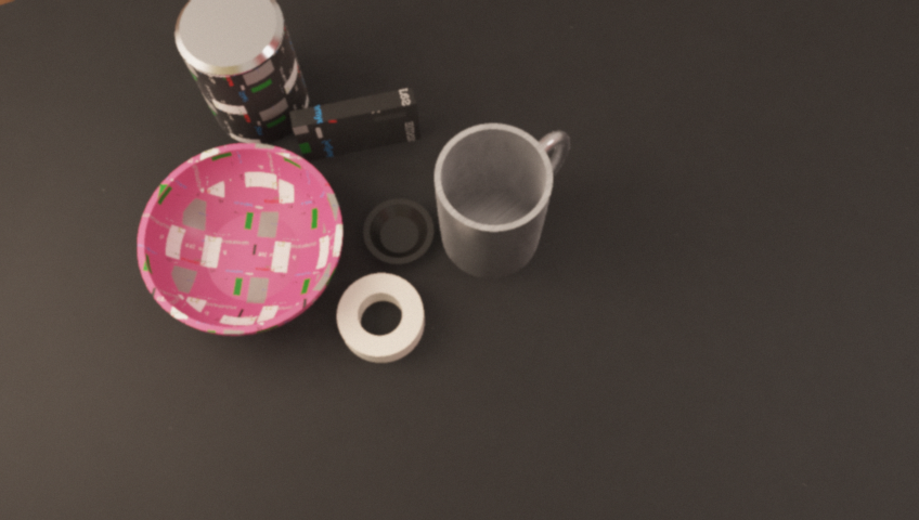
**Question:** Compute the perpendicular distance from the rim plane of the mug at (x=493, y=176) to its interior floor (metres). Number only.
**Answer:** 0.09

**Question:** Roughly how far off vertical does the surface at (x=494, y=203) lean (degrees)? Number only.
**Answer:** 90

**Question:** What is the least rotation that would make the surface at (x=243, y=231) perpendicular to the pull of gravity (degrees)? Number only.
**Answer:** 0

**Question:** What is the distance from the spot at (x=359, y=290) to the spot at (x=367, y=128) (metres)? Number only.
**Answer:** 0.12

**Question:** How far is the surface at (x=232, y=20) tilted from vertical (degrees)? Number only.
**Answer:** 90

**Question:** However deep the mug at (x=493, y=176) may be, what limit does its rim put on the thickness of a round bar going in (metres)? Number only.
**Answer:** 0.07

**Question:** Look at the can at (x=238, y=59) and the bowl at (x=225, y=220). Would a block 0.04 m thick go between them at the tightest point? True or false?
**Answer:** false

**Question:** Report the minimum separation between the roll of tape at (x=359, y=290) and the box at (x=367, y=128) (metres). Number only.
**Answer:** 0.11

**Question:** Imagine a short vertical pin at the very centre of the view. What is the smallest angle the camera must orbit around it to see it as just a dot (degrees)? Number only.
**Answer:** 20

